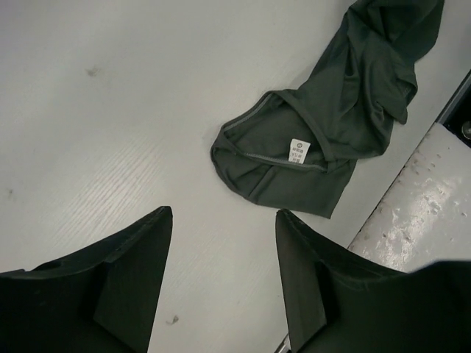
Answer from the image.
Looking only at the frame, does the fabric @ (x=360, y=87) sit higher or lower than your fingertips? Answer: Higher
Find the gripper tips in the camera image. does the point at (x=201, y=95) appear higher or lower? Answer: Higher
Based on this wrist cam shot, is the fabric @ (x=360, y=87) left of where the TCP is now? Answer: Nope
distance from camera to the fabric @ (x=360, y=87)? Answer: 407 mm
